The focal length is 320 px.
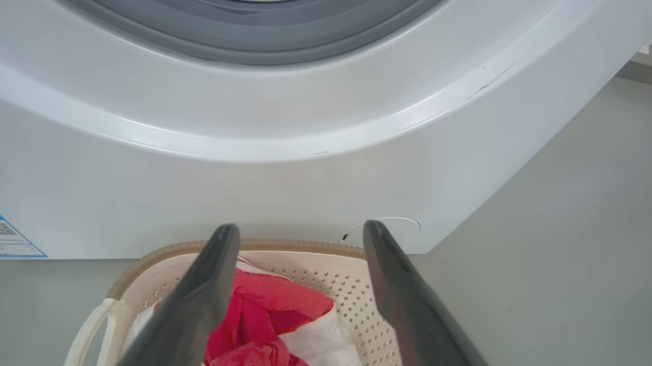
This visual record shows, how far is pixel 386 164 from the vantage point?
11.71 inches

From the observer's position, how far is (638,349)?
48.4 centimetres

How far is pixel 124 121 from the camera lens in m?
0.23

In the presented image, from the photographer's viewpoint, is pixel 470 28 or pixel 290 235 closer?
pixel 470 28

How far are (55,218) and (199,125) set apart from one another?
0.19 metres

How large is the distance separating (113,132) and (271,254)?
0.601 feet

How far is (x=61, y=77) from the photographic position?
197mm

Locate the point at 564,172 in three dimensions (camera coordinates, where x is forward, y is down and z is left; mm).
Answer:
(740, -25, -557)

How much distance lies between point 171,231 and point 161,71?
0.20 metres

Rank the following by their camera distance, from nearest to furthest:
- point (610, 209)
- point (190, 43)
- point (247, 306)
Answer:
point (190, 43) < point (247, 306) < point (610, 209)

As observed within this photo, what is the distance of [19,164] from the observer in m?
0.23

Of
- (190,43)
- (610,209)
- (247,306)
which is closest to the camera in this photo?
(190,43)

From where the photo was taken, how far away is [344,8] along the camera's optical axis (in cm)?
20.2

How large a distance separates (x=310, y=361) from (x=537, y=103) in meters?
0.33

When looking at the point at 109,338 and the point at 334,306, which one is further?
the point at 334,306

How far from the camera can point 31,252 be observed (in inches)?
13.54

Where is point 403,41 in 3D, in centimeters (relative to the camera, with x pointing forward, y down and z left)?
(21.7, -9.9, -5.4)

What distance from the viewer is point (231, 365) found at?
0.24 m

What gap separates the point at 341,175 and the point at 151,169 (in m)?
0.17

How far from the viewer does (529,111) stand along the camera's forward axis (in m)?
0.27

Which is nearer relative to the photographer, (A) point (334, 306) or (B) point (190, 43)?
(B) point (190, 43)

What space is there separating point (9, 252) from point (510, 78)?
54.5 centimetres

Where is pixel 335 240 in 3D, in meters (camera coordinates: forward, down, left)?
(0.416, 0.077, -0.014)
